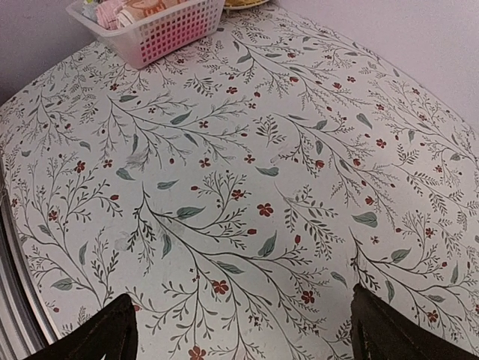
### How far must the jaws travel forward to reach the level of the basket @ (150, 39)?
About 35.5 cm.

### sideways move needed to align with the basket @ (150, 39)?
About 14.5 cm to the left, I think.

